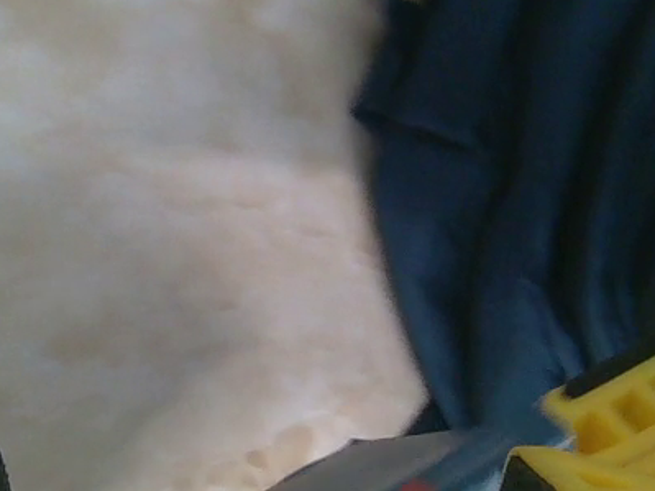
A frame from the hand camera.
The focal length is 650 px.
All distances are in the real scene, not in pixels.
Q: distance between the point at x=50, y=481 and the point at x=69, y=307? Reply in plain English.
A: About 6cm, straight-line.
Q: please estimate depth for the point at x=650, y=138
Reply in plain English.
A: 34cm or so.
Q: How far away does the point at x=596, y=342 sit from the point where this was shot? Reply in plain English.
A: That's 33cm.
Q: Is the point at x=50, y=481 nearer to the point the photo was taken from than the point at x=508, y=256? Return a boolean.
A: true
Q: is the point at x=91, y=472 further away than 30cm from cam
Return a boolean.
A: false
